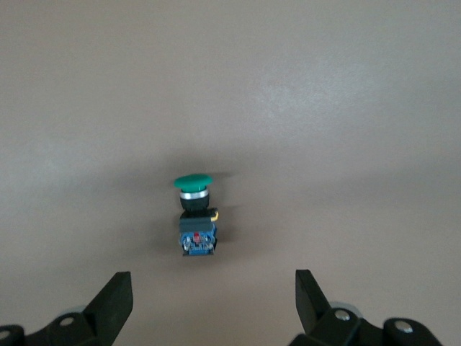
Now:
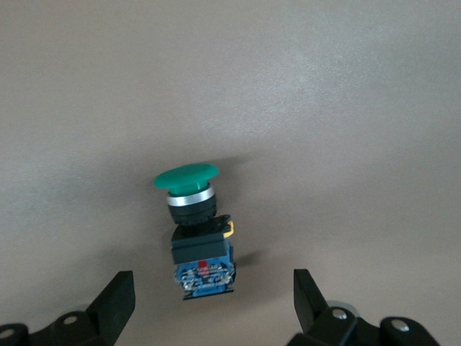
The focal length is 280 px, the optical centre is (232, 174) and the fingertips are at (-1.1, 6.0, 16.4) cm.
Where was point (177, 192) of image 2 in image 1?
[186, 190]
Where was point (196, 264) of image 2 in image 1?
[192, 234]
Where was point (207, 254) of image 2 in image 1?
[199, 229]
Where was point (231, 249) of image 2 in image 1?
[215, 228]
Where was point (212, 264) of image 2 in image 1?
[202, 235]
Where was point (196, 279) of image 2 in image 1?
[191, 243]
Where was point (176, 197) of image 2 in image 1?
[185, 193]
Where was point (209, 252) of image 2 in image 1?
[201, 228]
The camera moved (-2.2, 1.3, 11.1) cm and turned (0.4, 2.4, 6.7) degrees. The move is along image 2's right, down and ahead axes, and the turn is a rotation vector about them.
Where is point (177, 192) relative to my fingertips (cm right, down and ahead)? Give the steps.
Same point in image 1: (186, 190)
Lens distortion: small
With the camera's turn undone = (186, 190) rotated by (-0.4, -2.4, -6.7) degrees = (176, 198)
Parallax in y = 198 - 192 = 6 px, too small to triangulate
Depth ≈ 16.8 cm
Right of the camera = (x - centre x) × depth / focal length = (177 - 232) × 16.8 / 280 = -3.3 cm
Down from the camera = (y - centre y) × depth / focal length = (192 - 174) × 16.8 / 280 = 1.1 cm
Offset = (right, down, depth) - fingertips = (-3.3, 1.1, 16.8) - (-1.1, 6.0, 16.4) = (-2.2, -4.9, 0.4) cm
Between the fingers? no
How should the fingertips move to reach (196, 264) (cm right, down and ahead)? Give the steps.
Same point in image 1: (192, 234)
Lens distortion: small
With the camera's turn undone = (192, 234) rotated by (-0.4, -2.4, -6.7) degrees = (187, 241)
Parallax in y = 241 - 264 = -23 px
Pixels from centre = 241 - 174 = 67 px
Depth = (focal length × move down - pixels from centre × move ahead) / parallax = (280 × 1.3 - 67 × 11.1) / (-23) = (364 - 743.7) / (-23) = -379.7 / (-23) = 16.5 cm
Right of the camera = (x - centre x) × depth / focal length = (196 - 232) × 16.5 / 280 = -2.1 cm
Down from the camera = (y - centre y) × depth / focal length = (264 - 174) × 16.5 / 280 = 5.3 cm
Offset = (right, down, depth) - fingertips = (-2.1, 5.3, 16.5) - (-1.1, 6.0, 16.4) = (-1.0, -0.7, 0.1) cm
Between the fingers? yes
